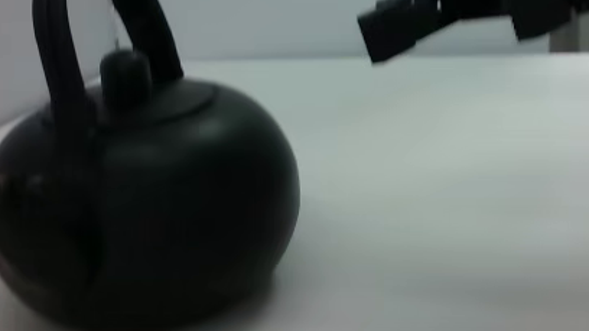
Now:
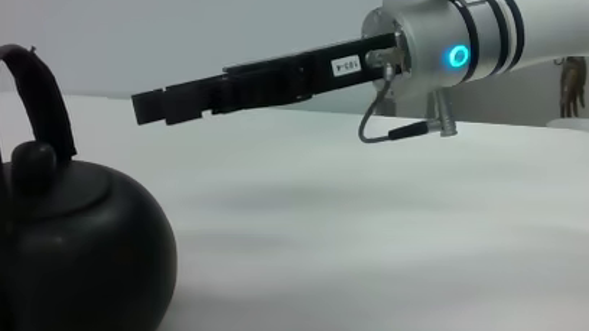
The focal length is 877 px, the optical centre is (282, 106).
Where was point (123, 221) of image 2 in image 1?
[230, 130]
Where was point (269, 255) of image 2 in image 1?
[419, 195]
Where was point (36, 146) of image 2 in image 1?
[128, 56]
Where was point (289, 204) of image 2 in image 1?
[444, 145]
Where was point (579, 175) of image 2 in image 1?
out of view
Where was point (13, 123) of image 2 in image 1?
hidden
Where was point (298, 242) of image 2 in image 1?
[454, 181]
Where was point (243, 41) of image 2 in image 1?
out of view
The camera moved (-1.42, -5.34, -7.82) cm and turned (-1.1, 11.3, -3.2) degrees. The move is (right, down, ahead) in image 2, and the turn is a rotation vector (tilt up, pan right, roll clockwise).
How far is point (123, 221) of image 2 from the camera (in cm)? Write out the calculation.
In image 1: (230, 130)
Lens distortion: small
Corrected for the turn = (230, 130) rotated by (1.1, -11.3, 3.2) degrees = (51, 106)
Disparity in y = 106 − 221 = -115 px
Pixels from centre = 106 − 106 = 0 px
Depth = (focal length × move down − pixels from centre × move ahead) ÷ disparity = (877 × (-5.34) − 0 × (-7.82)) ÷ (-115) = (-4683.18 − 0) ÷ (-115) = -4683.18 ÷ (-115) = 40.7 cm
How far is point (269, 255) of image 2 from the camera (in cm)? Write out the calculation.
In image 1: (419, 195)
Lens distortion: small
Corrected for the turn = (419, 195) rotated by (1.1, -11.3, 3.2) degrees = (240, 180)
Disparity in y = 180 − 255 = -75 px
Pixels from centre = 180 − 106 = 74 px
Depth = (focal length × move down − pixels from centre × move ahead) ÷ disparity = (877 × (-5.34) − 74 × (-7.82)) ÷ (-75) = (-4683.18 − (-578.68)) ÷ (-75) = -4104.5 ÷ (-75) = 54.7 cm
